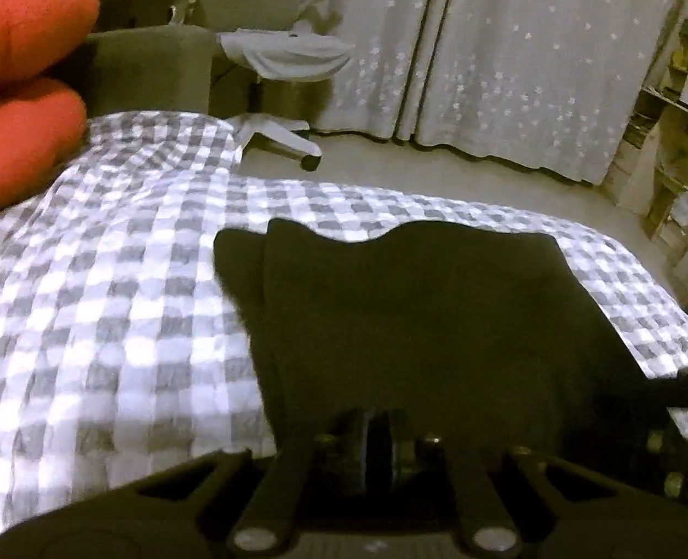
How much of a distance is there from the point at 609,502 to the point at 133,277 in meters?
0.24

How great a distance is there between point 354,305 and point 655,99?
2.43m

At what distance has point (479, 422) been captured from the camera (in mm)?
167

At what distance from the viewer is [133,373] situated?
0.17 meters

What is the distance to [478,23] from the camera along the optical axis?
147.6 cm

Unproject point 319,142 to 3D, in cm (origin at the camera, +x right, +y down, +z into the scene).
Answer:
(-11.2, -58.9, 168.5)

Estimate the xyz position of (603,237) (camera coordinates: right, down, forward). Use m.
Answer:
(0.289, -0.054, 0.392)

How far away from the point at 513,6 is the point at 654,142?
1.04m

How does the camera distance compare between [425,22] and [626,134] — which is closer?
[425,22]

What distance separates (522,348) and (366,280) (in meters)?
0.10

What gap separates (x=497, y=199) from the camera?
5.072 ft

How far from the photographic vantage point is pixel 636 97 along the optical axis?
1.62 metres

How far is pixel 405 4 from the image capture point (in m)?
1.44

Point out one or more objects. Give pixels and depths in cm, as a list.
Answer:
- curtains (515,46): 152.3 cm
- black garment (422,315): 21.5 cm

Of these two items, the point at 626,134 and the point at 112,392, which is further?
the point at 626,134

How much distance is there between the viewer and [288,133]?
140.8 centimetres

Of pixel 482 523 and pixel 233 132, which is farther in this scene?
pixel 233 132

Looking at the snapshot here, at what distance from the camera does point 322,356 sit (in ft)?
0.60
